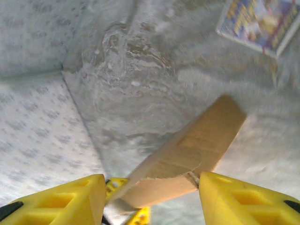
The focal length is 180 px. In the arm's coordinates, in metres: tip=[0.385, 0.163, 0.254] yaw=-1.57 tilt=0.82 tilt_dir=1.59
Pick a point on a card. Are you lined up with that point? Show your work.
Card: at (262, 24)
Going straight down, the gripper lands at: (284, 82)
Error right in the image ≈ -0.036 m
Error up in the image ≈ 0.070 m
Image right, in the arm's axes = (cos(yaw), sin(yaw)) = (cos(-1.57), sin(-1.57)) = (0.001, -1.000)
Image up, in the arm's axes = (-sin(yaw), cos(yaw)) = (1.000, 0.001)
Move = error right × image right + error up × image up = -0.036 × (0.001, -1.000) + 0.070 × (1.000, 0.001) = (0.070, 0.036) m
Target = tip + move = (0.385, 0.163) + (0.070, 0.036) = (0.455, 0.199) m
Distance to move = √(0.070² + 0.036²) = 0.079 m
Lined up (within 0.02 m)? 0.079 ≥ 0.02, so no
